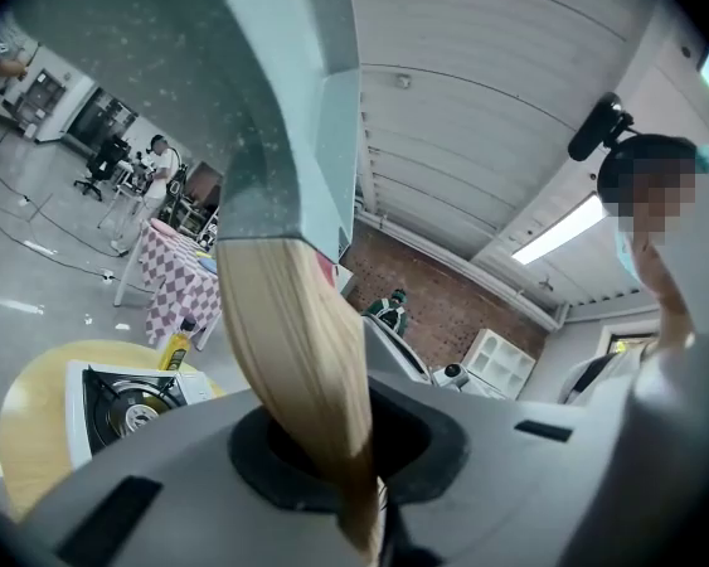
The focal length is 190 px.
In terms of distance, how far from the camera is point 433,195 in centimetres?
229.6

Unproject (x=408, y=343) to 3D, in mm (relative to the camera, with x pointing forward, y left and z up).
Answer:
(2900, -856, -945)

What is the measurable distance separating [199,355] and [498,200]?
10.824 feet

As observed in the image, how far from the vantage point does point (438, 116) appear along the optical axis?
1.26 m

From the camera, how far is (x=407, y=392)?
2.72 inches

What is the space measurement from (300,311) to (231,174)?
0.192ft

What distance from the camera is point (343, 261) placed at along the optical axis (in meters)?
3.39

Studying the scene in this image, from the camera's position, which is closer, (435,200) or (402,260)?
(435,200)

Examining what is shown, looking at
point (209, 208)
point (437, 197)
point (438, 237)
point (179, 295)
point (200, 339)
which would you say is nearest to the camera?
point (179, 295)

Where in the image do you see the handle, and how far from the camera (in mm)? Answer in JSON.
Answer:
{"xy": [306, 368], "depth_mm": 57}

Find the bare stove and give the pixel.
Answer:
[125, 398]

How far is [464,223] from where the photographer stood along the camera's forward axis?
2394mm

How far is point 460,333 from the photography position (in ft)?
9.06

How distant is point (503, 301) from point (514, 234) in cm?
128.0

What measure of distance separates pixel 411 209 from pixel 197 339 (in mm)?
3273

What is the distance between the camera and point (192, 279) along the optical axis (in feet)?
2.93

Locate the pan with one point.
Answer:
(276, 91)

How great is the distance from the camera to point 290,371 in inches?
2.24

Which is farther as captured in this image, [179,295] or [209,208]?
[209,208]

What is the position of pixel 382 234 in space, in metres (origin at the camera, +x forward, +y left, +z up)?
(3.351, -0.506, 0.873)
